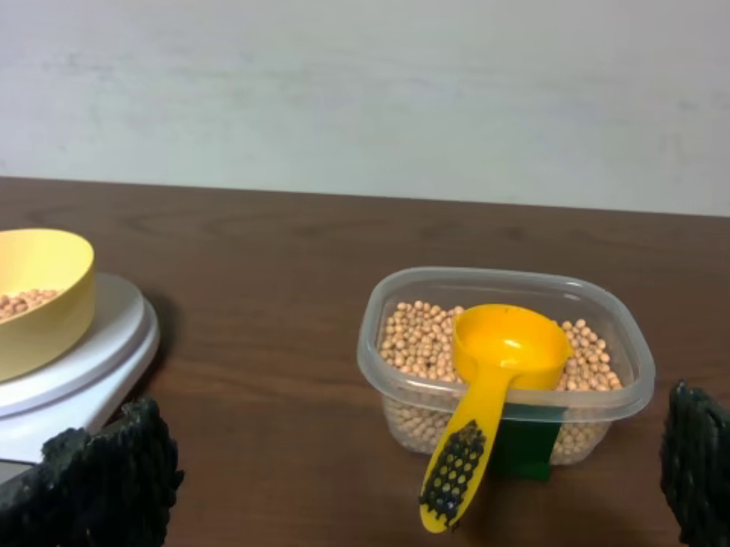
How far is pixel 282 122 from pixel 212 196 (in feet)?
0.422

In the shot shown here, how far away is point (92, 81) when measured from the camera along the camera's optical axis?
0.592 m

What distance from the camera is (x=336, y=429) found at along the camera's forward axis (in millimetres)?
312

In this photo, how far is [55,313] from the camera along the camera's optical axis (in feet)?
0.963

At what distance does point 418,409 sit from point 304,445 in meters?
0.085

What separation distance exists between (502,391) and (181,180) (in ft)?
1.765

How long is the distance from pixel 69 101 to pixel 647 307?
2.200 ft

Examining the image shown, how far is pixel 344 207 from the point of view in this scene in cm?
59.9

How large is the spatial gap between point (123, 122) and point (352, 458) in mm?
515

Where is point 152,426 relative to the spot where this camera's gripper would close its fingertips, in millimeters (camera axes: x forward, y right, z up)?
(1, -47, 6)

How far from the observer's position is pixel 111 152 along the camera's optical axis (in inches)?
25.07

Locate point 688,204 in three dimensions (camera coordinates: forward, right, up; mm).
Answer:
(576, 401, 86)

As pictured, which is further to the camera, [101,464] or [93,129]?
[93,129]

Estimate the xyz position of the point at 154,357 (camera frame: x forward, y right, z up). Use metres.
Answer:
(0.372, -0.152, -0.061)

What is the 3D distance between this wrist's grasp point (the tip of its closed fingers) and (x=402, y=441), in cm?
20.3

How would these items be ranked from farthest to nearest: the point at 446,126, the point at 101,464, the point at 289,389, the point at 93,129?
the point at 93,129 → the point at 446,126 → the point at 289,389 → the point at 101,464

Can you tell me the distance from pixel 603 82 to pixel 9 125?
70.5 centimetres

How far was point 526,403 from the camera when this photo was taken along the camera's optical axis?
0.767 ft

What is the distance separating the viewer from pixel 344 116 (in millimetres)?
573

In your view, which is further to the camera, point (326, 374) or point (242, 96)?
point (242, 96)

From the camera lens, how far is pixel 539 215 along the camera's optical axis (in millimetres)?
581

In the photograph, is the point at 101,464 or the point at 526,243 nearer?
the point at 101,464

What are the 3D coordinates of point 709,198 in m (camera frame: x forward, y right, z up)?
(0.570, 0.424, 0.093)

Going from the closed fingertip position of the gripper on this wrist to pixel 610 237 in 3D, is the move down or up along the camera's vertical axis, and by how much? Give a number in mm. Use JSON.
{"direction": "up", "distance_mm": 75}

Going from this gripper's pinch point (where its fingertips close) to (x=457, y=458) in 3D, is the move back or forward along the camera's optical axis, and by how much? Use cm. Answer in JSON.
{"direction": "forward", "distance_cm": 10.2}

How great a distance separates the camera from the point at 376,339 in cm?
28.2

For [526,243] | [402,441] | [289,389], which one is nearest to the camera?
[402,441]
